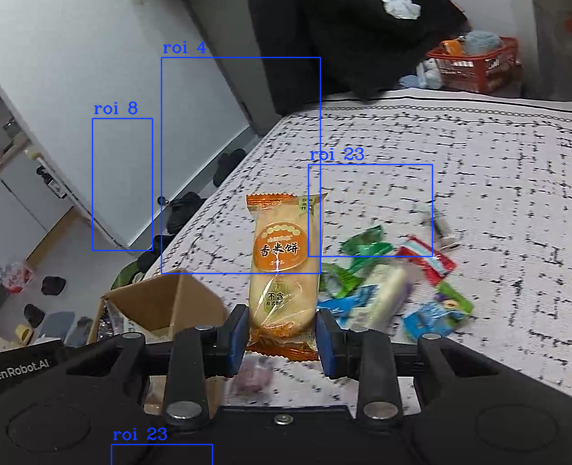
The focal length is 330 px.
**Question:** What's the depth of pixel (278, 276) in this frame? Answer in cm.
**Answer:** The distance from the camera to pixel (278, 276) is 14.4 centimetres.

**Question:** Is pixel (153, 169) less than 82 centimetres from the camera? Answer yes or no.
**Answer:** No.

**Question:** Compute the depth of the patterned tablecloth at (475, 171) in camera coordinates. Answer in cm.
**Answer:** The z-distance from the camera to the patterned tablecloth at (475, 171) is 38.8 centimetres.

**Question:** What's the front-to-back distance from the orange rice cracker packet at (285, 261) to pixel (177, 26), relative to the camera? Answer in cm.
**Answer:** Pixel (177, 26) sits deeper in the scene than the orange rice cracker packet at (285, 261), by 118.0 centimetres.

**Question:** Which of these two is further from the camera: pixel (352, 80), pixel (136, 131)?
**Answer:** In this photo, of pixel (352, 80) and pixel (136, 131), the more distant one is pixel (136, 131).

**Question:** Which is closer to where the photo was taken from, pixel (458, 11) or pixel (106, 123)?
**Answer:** Comparing pixel (458, 11) with pixel (106, 123), the nearer to the camera is pixel (458, 11).

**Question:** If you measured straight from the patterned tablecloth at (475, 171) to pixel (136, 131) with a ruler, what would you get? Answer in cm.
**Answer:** The distance of the patterned tablecloth at (475, 171) from pixel (136, 131) is about 137.4 centimetres.

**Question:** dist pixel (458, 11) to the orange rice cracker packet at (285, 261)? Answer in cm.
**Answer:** The direct distance between pixel (458, 11) and the orange rice cracker packet at (285, 261) works out to 80.3 centimetres.

